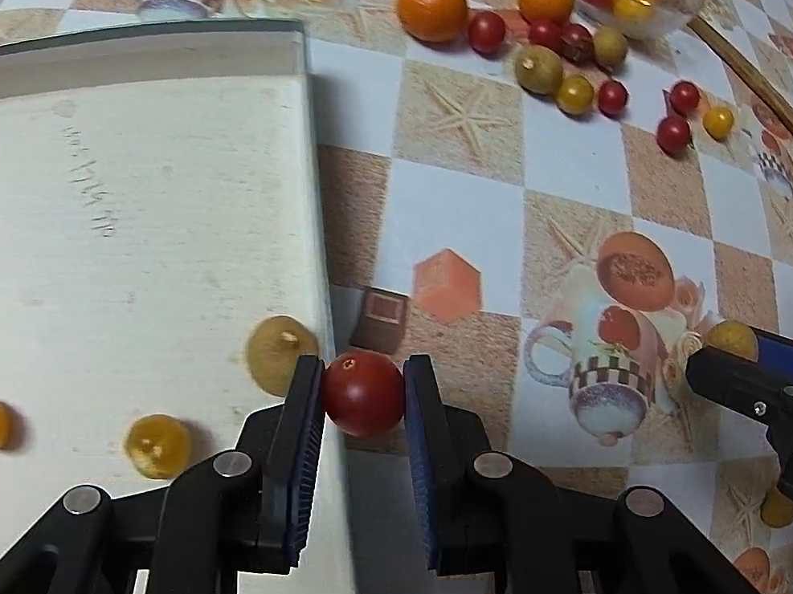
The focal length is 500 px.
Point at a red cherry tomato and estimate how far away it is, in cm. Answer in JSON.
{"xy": [363, 392], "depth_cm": 10.7}
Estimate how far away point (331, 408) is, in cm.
11.0
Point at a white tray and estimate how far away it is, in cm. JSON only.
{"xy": [103, 208], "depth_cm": 18.8}
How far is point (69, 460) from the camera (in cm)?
15.0
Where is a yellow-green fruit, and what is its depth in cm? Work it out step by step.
Pixel: (279, 352)
Edges: (253, 380), (301, 323)
Span in the image = √((301 - 253)² + (380 - 323)²) = 75 px
True span ≈ 2.6 cm
Distance from the camera = focal length × true span / span in the image = 500 × 2.6 / 75 = 17.3 cm
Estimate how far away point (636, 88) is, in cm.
27.3
